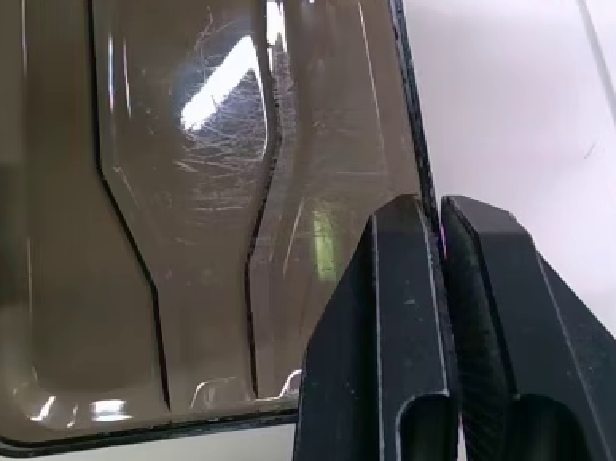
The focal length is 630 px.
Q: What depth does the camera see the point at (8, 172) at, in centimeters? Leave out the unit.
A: 12.1
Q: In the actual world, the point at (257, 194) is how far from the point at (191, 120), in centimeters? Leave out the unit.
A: 1.9
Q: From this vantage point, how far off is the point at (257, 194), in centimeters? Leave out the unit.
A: 11.7
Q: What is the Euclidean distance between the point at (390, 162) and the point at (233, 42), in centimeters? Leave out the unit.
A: 3.9
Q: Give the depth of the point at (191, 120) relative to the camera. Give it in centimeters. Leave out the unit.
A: 11.9
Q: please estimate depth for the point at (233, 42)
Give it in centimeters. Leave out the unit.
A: 12.2
